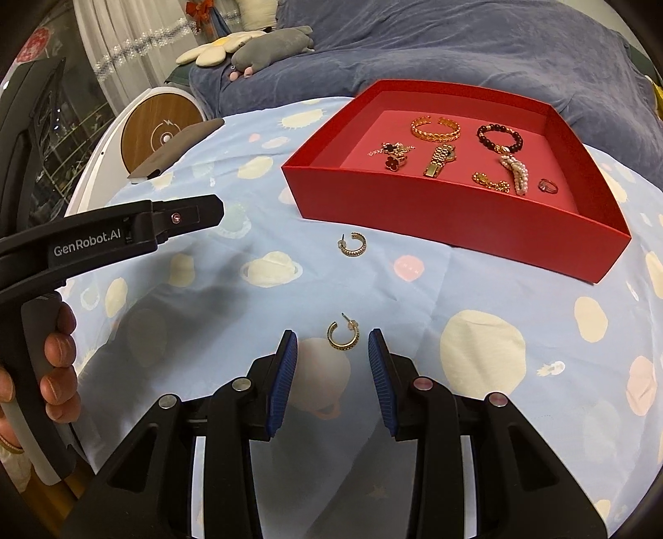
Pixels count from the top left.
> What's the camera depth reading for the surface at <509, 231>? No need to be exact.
122 mm
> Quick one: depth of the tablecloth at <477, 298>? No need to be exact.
130 mm
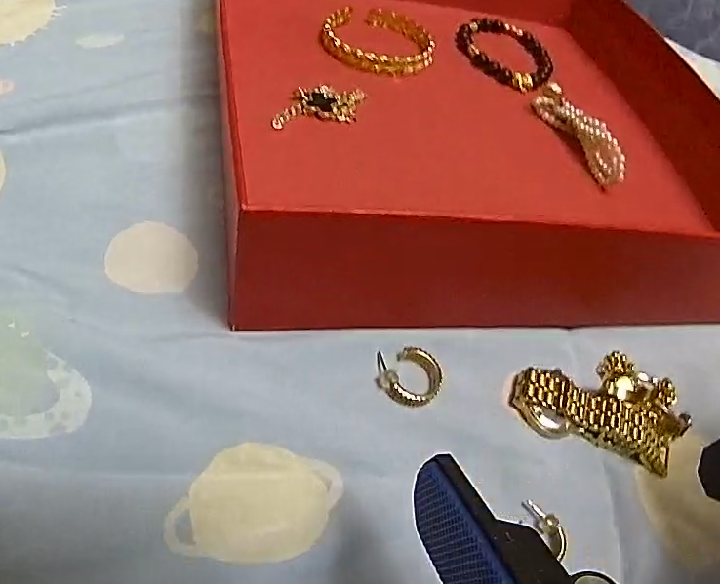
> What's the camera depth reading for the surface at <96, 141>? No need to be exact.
209 mm
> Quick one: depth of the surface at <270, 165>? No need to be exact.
220 mm
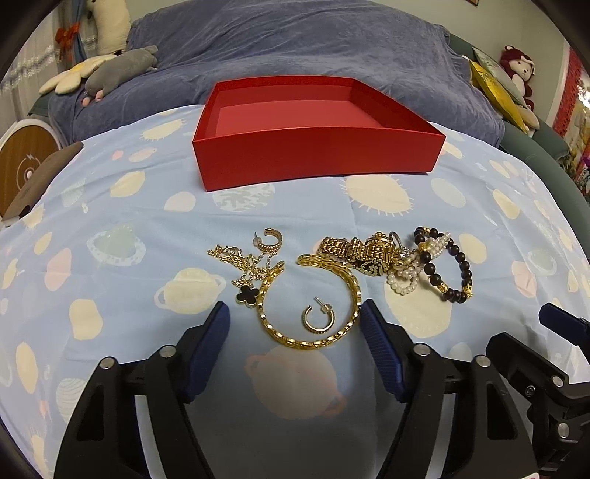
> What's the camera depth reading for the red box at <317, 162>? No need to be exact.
184 mm
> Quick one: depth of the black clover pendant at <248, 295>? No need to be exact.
126 mm
